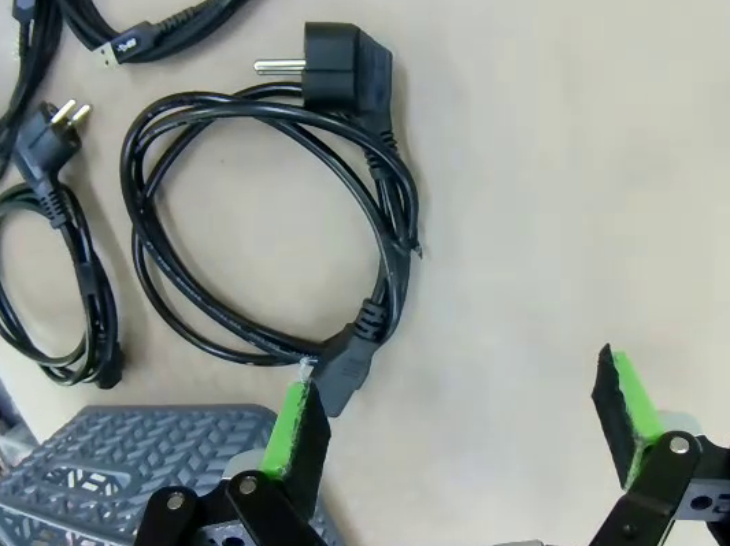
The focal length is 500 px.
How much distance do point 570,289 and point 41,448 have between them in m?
0.362

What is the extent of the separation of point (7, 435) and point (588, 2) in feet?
9.610

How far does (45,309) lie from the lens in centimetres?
31.8

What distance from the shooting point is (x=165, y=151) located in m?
0.241

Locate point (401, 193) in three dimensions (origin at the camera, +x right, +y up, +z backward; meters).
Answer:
(0.015, 0.033, -0.204)

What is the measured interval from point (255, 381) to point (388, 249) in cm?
12.9

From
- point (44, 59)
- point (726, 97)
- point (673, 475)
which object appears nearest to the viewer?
point (673, 475)

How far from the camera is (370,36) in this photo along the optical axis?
0.195 metres

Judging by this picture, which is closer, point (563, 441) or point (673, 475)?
point (673, 475)

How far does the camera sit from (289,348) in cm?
26.0

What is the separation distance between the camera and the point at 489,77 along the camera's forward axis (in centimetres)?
19.1

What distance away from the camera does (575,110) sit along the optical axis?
0.613 ft

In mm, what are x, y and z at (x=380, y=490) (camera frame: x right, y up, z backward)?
(9, -140, -299)

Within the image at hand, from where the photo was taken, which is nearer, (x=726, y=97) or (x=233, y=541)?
(x=233, y=541)

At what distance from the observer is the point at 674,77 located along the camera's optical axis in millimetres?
169

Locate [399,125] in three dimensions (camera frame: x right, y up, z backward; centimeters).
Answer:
(1.4, 6.4, -20.8)

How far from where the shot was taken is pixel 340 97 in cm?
18.0

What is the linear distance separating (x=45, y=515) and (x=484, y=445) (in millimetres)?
252

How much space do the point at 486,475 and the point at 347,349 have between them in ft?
0.424

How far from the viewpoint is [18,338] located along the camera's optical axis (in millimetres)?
312

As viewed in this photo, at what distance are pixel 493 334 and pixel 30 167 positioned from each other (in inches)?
10.29

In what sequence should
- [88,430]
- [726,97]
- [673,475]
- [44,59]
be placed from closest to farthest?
1. [673,475]
2. [726,97]
3. [44,59]
4. [88,430]
